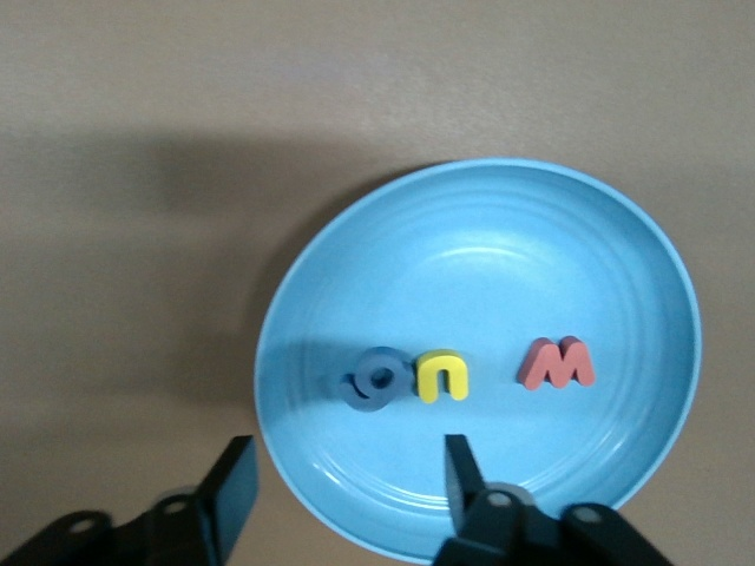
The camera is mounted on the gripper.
If this photo were rotated 180 degrees, which side would the red zigzag letter be on, left or right?
A. left
B. right
=> A. left
If someone blew on the red zigzag letter from the side facing away from the middle of the photo, which way would it drift in the image, left or right?
A. left
B. right
=> A. left
